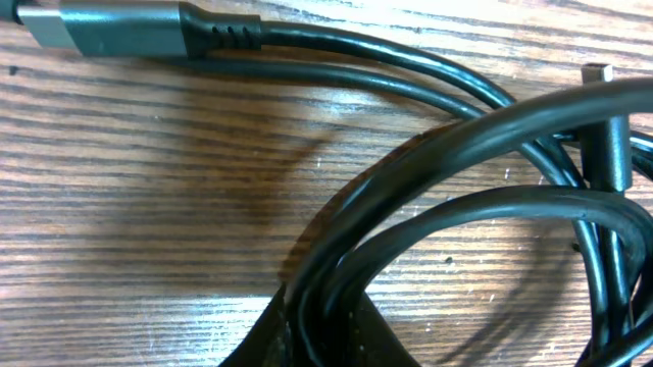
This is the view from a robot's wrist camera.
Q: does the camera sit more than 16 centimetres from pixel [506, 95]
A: No
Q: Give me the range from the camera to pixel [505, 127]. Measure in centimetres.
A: Approximately 6.9 centimetres.
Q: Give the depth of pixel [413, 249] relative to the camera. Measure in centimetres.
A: Roughly 10.4 centimetres.
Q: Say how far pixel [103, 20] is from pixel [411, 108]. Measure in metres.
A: Roughly 0.076 metres.
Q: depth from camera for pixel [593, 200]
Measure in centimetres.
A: Maybe 8.5 centimetres.
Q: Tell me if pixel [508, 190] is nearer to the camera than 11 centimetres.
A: Yes
